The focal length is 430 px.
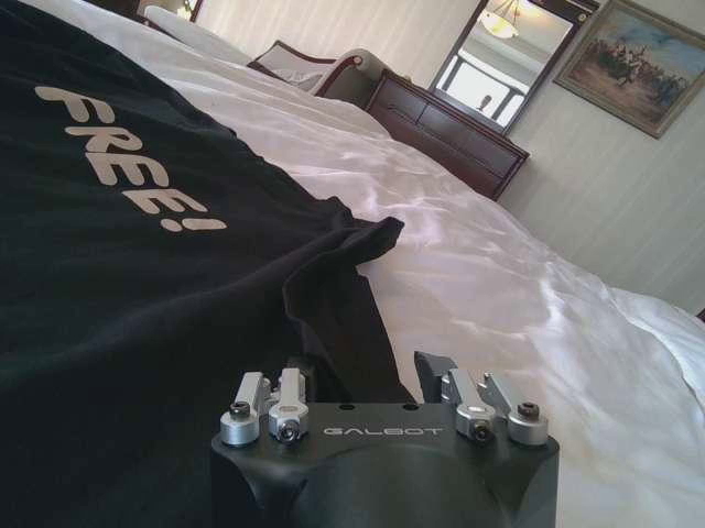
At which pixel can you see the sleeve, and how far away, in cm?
(353, 307), 29.1 cm

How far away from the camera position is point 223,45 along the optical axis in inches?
134.24

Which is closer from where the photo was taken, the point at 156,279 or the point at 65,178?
the point at 156,279

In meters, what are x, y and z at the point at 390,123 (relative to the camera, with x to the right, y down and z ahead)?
(0.303, -1.009, 3.011)

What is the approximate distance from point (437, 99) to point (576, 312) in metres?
2.520

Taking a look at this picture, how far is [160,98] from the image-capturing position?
0.468 m

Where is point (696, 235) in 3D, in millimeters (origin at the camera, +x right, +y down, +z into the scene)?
(2337, -212, 2851)

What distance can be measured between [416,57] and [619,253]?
208.8 centimetres

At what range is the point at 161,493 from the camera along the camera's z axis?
0.451 ft

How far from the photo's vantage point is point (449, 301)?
0.458 metres

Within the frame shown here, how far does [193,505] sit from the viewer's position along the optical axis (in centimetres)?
14.3

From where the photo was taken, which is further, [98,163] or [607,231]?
[607,231]

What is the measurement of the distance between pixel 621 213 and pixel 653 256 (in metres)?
0.367

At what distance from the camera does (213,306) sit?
208 mm

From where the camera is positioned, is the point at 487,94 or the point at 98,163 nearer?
the point at 98,163

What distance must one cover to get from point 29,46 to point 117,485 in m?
0.376

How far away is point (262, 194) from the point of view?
38.9 cm

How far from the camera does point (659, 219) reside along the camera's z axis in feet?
9.569
